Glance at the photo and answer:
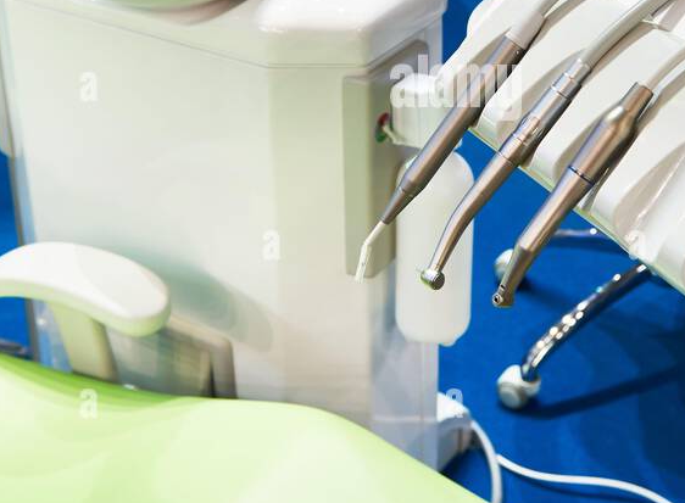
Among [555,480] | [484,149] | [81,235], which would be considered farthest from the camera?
[484,149]

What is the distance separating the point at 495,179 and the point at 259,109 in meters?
0.67

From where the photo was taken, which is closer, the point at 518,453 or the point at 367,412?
the point at 367,412

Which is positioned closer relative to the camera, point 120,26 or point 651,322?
point 120,26

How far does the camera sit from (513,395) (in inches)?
87.0

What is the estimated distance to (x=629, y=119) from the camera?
77cm

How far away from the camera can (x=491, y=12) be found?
92 cm

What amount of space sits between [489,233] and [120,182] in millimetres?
1247

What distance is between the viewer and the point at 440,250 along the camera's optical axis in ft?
2.86

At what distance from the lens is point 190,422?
1392mm

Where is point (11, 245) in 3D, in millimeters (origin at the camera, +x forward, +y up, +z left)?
(2710, 15, 656)

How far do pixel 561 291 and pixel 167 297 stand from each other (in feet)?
3.95

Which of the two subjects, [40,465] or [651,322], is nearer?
[40,465]

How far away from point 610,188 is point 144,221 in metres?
0.93

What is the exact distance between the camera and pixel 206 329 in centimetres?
168

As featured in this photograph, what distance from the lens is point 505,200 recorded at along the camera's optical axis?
2879 millimetres

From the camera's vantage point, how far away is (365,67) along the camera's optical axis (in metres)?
1.42

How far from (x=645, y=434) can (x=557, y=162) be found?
1.42m

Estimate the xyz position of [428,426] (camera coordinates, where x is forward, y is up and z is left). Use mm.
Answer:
(1925, -251, -125)

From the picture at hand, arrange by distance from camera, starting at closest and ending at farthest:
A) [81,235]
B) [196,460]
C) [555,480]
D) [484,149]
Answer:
[196,460] → [81,235] → [555,480] → [484,149]

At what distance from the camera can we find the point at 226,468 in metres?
1.32

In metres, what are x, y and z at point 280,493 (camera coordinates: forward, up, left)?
(1.28, -0.23, 0.06)

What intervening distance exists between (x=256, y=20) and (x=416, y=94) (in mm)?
187
